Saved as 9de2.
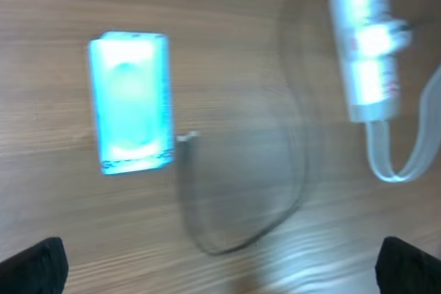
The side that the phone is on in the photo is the left.
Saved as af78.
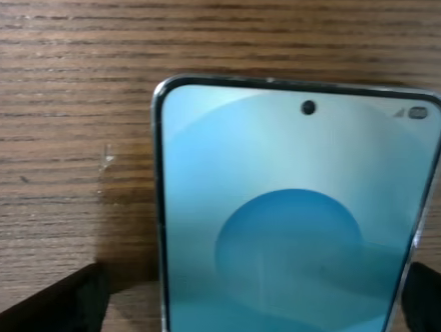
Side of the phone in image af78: right.
